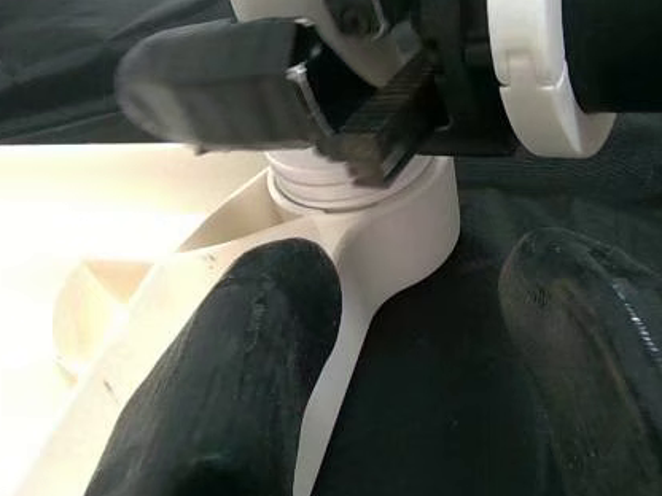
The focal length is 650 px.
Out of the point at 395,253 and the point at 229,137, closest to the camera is the point at 229,137.
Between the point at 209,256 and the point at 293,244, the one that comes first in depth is the point at 293,244.
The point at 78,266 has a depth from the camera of 22.3cm.
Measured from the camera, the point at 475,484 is 15.8cm away.
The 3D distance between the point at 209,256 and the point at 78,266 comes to 6.4cm.
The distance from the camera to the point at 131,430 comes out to 6.3cm.
